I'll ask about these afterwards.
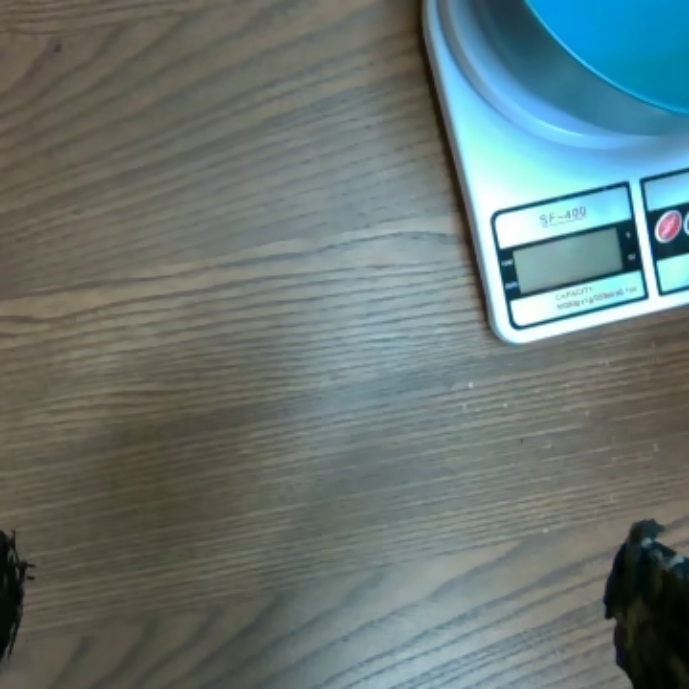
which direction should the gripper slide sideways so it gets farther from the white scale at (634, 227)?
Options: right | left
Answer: left
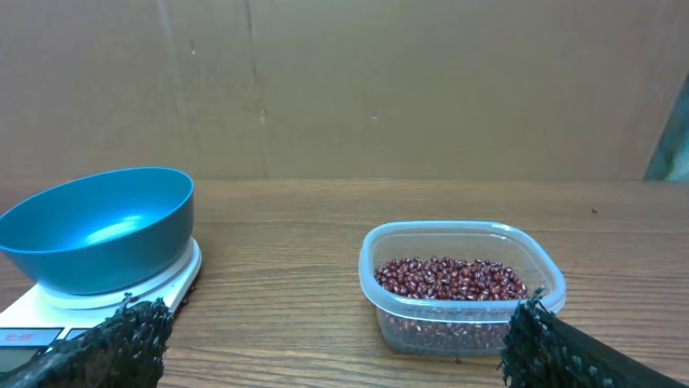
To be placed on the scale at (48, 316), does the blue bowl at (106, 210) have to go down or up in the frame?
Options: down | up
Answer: down
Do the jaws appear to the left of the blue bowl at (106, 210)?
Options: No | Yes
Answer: No
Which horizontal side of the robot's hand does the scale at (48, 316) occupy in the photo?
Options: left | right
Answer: left
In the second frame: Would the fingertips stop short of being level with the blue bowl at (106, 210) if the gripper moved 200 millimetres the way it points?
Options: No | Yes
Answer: Yes
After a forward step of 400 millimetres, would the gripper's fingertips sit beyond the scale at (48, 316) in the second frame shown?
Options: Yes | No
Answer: Yes
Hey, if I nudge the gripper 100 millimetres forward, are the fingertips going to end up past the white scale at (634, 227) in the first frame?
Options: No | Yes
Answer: No
